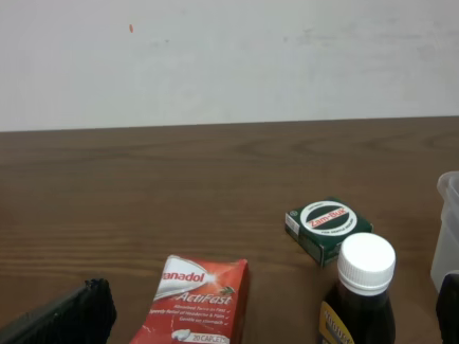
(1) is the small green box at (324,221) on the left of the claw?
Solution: No
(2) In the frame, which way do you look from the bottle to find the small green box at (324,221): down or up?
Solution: up
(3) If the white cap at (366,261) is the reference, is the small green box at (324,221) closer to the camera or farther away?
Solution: farther
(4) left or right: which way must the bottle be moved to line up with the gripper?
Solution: left
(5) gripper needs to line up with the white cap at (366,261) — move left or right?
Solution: right
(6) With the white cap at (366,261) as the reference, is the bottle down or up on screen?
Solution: down
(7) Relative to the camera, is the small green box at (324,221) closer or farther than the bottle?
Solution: farther
